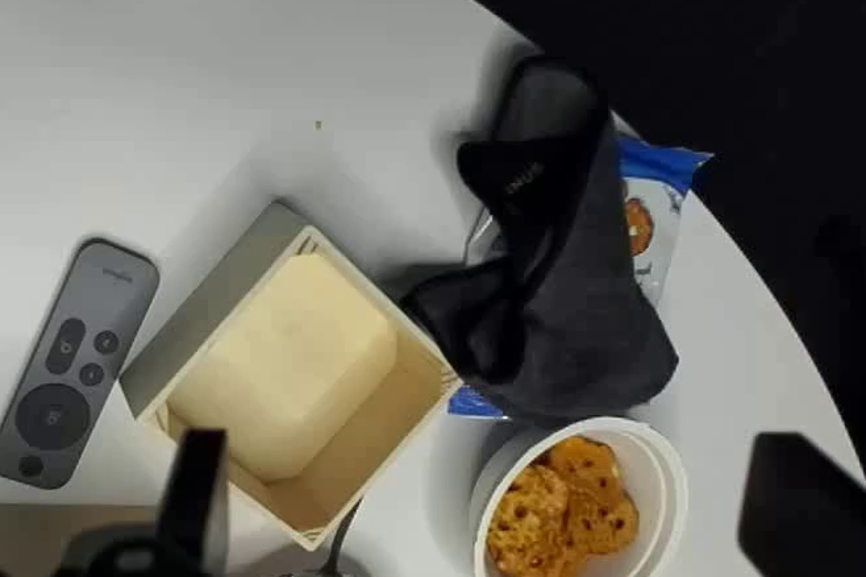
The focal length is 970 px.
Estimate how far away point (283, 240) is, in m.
0.492
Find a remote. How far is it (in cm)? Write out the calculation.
Position in the image: (75, 366)
Opposite edges: (21, 484), (125, 248)
Apparent span = √((125 - 21)² + (484 - 248)²) = 258 px
Physical span ≈ 14.4 cm
Distance from the camera = focal length × physical span / apparent span = 970 × 14.4 / 258 = 54.1 cm
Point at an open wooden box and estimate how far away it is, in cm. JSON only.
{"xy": [212, 307], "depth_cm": 50.7}
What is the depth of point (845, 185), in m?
1.578
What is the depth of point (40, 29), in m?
0.470
